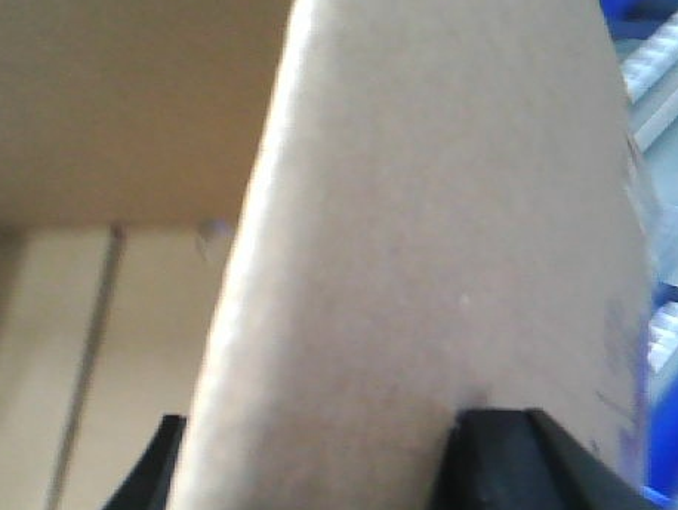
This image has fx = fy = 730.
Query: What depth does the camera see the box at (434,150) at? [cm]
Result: The depth is 10.3 cm.
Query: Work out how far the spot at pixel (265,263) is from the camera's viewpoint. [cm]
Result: 7.6 cm from the camera.
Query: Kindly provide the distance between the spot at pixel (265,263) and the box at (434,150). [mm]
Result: Around 37 mm.
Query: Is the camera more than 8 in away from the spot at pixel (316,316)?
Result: no
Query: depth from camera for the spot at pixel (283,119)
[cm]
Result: Approximately 8.2 cm.
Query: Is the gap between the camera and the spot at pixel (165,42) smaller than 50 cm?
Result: yes
